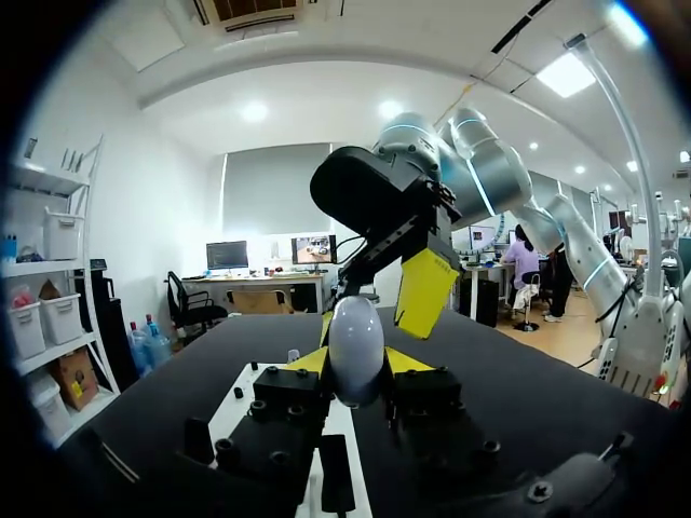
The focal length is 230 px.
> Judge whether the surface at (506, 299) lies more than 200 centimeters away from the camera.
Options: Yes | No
Yes
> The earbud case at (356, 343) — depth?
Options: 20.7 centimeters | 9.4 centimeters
9.4 centimeters
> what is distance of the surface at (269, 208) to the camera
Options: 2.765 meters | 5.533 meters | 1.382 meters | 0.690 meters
2.765 meters
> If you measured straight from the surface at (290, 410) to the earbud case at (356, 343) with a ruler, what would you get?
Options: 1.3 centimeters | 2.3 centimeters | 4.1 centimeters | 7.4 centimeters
4.1 centimeters
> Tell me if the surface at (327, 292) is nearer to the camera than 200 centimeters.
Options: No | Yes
No
